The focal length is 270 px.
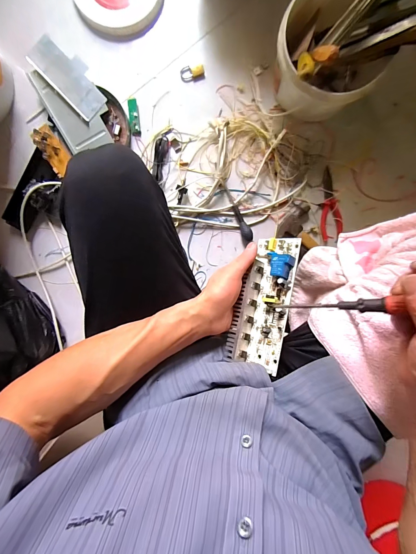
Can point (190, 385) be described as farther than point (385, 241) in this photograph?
No

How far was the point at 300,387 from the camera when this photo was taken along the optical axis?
34.4cm

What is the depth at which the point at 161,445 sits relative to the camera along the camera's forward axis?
0.24 m

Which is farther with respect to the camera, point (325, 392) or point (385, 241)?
point (385, 241)

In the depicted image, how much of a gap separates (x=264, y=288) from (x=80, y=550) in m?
0.32

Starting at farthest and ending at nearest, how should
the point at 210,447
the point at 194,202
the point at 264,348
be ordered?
the point at 194,202 → the point at 264,348 → the point at 210,447

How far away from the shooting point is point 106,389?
316 millimetres

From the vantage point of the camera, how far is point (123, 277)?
0.36 m

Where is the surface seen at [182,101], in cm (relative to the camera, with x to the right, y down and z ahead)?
(-6.5, -44.8, 68.9)

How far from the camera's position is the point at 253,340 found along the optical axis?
1.278 ft

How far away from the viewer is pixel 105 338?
0.33 m

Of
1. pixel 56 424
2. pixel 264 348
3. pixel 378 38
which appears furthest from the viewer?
pixel 378 38

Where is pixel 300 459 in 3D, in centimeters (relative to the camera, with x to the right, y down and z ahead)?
(8.9, 17.6, 26.0)

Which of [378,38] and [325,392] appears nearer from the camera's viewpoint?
[325,392]

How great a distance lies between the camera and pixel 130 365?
12.86 inches

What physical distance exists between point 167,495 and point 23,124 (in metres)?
0.87

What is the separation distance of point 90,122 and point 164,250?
0.52m

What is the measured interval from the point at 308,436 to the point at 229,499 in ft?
0.51

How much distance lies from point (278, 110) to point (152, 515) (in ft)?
2.63

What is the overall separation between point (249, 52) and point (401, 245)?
62.2cm

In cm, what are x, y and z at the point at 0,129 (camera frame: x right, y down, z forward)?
(-54.6, -38.9, 71.1)

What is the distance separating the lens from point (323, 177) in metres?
0.70

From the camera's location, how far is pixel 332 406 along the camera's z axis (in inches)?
13.64
